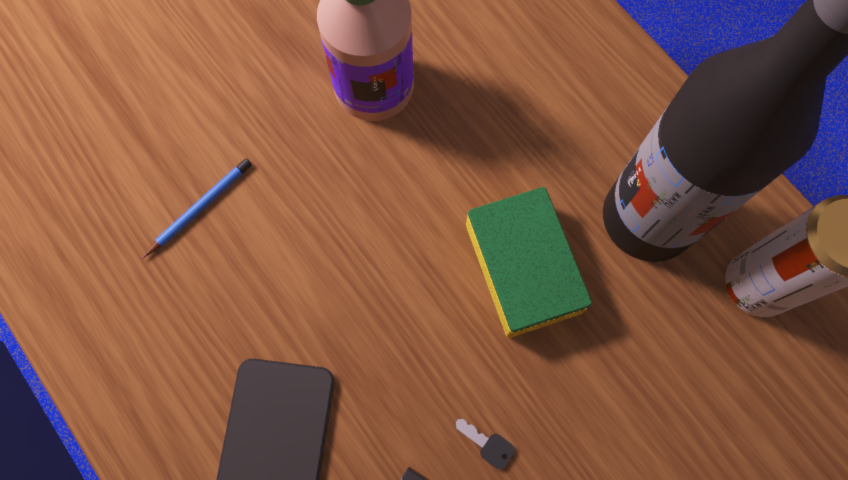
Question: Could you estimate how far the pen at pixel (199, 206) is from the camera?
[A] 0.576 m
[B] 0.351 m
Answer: A

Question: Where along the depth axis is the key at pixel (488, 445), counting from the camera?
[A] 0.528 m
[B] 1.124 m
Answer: A

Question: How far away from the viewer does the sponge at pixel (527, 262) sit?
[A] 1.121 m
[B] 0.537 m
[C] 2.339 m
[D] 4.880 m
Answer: B

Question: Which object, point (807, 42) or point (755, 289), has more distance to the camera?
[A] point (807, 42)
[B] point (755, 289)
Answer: B

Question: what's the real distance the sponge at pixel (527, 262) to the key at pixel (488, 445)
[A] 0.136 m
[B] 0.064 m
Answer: A

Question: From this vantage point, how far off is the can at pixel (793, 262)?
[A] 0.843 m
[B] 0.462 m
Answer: B

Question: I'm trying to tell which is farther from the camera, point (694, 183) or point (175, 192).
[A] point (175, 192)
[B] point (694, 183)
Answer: A

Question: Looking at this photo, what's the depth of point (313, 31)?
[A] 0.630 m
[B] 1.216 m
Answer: A

